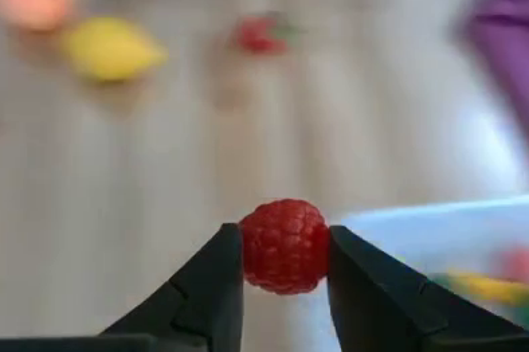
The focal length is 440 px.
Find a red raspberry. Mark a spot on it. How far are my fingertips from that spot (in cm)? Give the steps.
Where the fingertips would meet: pixel (295, 244), depth ≈ 10.9 cm
Red raspberry: pixel (283, 247), depth ≈ 10.4 cm
Ahead = object depth - fingertip depth = 10.4 - 10.9 = -0.5 cm
Right of the fingertips ≈ -0.3 cm
Down from the fingertips ≈ 0.0 cm
Distance = √(ahead² + right² + down²) = √((-0.5)² + (-0.3)² + 0.0²) = 0.6 cm
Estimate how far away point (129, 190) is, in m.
0.275
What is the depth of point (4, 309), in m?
0.230
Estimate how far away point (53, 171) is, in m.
0.272
